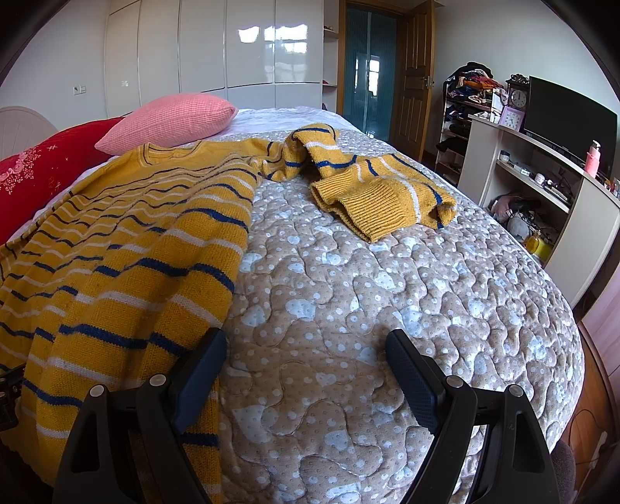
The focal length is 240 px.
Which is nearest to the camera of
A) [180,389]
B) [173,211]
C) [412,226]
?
[180,389]

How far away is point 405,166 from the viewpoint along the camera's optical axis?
22.4 cm

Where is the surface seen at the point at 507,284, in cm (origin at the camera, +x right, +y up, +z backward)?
(15.4, -1.3, -13.3)

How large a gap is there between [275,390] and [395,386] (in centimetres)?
5.3

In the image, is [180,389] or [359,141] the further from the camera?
[359,141]

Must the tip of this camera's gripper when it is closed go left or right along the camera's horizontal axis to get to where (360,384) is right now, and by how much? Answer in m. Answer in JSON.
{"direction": "right", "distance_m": 0.023}

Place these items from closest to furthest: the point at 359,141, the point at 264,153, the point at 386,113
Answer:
the point at 264,153
the point at 359,141
the point at 386,113

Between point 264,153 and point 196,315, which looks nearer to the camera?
point 196,315

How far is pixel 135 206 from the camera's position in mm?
189

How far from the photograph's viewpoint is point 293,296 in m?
0.128

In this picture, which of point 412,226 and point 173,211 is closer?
point 173,211

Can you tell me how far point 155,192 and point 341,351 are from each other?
0.253 m

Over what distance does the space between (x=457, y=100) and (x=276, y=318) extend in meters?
2.260

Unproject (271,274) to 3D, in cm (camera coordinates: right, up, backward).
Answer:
(-2.0, -0.4, -14.0)

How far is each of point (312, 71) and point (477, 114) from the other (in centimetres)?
143.9

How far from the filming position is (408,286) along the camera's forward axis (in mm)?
136

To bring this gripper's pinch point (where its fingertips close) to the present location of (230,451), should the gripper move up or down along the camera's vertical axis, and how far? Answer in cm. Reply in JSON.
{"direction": "down", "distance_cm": 3.8}

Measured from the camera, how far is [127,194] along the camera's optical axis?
244mm

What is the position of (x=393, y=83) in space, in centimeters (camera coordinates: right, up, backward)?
(117.1, 244.1, -230.5)

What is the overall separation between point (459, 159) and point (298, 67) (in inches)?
63.59

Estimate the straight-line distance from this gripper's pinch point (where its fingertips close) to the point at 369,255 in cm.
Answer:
6.4

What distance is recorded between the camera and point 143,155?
0.347m

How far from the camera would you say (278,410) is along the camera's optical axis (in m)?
0.085

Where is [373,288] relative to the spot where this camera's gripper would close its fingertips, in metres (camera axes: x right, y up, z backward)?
(0.038, 0.025, -0.004)

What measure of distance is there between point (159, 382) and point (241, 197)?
14.4 centimetres

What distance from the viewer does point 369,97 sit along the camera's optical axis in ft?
8.157

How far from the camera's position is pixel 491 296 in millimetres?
127
